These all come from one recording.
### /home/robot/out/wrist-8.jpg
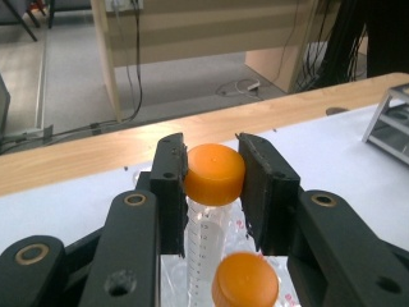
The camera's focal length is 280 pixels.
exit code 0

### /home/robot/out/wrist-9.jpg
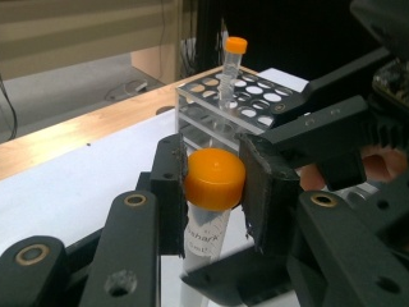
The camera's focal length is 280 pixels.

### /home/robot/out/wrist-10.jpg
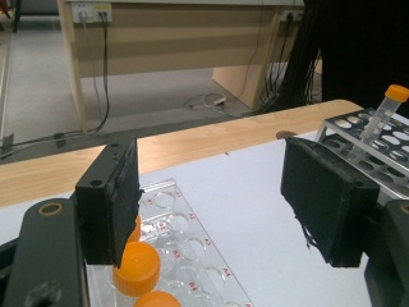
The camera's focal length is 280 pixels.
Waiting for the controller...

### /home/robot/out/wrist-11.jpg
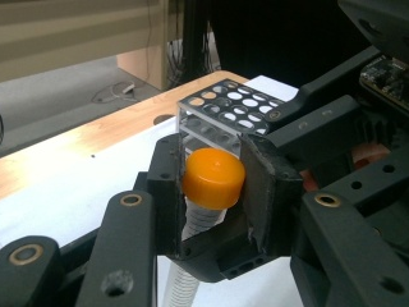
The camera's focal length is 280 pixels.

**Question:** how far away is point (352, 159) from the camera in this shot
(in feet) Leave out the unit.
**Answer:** 0.4

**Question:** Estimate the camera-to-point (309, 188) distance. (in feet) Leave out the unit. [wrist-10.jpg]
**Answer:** 0.3

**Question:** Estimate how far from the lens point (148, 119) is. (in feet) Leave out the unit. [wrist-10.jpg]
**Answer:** 5.7

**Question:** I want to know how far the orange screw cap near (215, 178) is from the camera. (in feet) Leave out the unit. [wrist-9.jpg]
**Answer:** 0.3

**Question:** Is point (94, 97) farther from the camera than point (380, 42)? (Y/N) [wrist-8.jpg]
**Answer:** Y.

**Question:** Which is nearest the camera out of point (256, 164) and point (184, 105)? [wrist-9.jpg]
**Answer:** point (256, 164)

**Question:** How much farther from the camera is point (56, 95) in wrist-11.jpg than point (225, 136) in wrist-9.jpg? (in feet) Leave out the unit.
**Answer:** 5.0

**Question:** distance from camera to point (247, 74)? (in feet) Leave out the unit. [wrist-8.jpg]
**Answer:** 7.1

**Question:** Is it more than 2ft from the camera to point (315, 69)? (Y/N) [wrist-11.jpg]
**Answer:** Y.

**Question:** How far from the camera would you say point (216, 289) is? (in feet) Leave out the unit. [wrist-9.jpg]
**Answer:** 0.3

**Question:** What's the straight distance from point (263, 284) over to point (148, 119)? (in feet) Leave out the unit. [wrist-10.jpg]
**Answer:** 5.2

